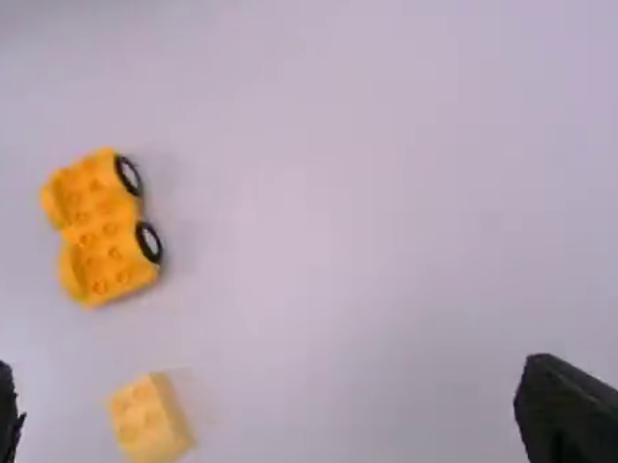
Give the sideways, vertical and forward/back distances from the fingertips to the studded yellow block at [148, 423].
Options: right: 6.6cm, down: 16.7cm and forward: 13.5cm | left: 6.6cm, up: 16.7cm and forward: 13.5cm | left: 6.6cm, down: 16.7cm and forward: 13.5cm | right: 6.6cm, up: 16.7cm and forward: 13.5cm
left: 6.6cm, down: 16.7cm and forward: 13.5cm
